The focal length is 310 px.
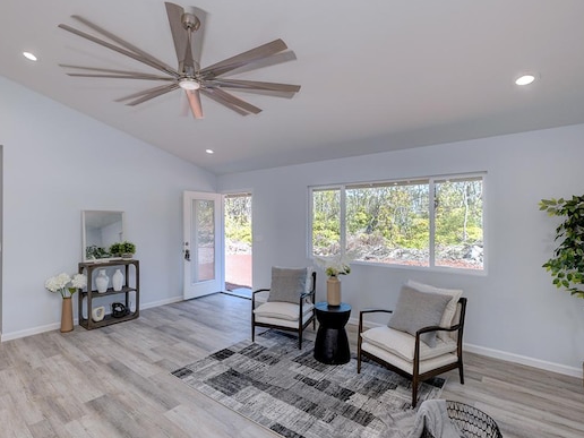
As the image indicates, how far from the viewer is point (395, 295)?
4260mm

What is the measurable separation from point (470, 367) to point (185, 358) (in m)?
3.08

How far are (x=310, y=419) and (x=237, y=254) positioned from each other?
679 cm

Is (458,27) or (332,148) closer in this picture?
(458,27)

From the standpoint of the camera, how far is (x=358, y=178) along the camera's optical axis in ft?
15.2

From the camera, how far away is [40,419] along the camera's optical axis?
2261 mm

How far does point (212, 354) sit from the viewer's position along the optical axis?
137 inches

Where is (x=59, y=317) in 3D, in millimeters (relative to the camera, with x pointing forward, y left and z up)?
(4130, 3327, -1407)

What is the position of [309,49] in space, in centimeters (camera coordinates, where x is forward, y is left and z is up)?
(252, -13, 139)

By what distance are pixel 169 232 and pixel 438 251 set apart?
4362 millimetres

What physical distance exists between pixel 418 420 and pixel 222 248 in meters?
4.80

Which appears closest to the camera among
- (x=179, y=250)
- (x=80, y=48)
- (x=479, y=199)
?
(x=80, y=48)

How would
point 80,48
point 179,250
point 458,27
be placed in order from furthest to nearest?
point 179,250
point 80,48
point 458,27

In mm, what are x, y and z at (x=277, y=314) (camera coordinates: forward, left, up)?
(3751, 188, -1165)

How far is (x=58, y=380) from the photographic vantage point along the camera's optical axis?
9.18 ft

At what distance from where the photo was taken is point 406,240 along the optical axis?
434 centimetres

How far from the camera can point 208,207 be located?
19.9ft

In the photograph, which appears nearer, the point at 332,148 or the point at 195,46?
the point at 195,46

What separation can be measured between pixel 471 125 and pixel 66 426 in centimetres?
465

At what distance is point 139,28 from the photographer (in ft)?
8.09

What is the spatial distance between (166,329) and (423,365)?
3.25 metres

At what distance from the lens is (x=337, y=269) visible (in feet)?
11.7
